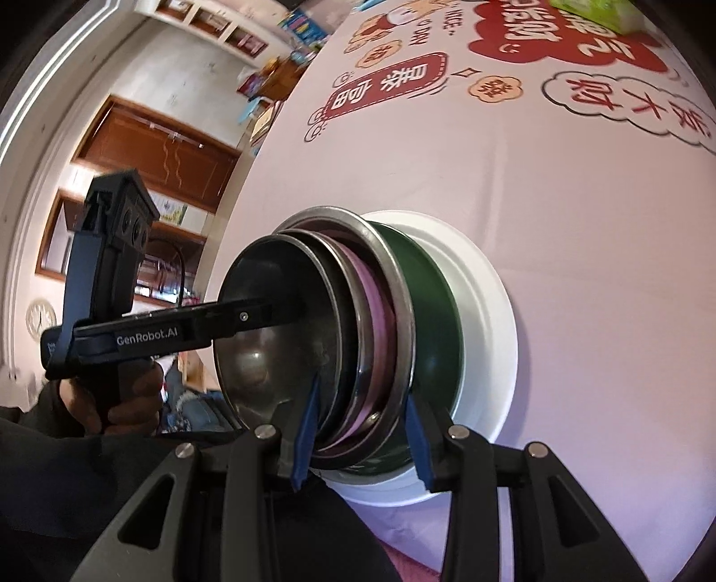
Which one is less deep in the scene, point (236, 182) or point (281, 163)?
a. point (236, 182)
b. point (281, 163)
b
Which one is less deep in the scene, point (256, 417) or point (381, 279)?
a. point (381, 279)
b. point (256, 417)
a
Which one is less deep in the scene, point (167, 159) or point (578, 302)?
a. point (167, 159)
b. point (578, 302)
b
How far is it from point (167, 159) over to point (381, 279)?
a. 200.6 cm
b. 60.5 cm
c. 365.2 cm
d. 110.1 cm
c
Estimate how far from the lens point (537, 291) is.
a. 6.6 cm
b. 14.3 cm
b
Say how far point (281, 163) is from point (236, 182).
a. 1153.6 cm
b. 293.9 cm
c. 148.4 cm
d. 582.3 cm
b
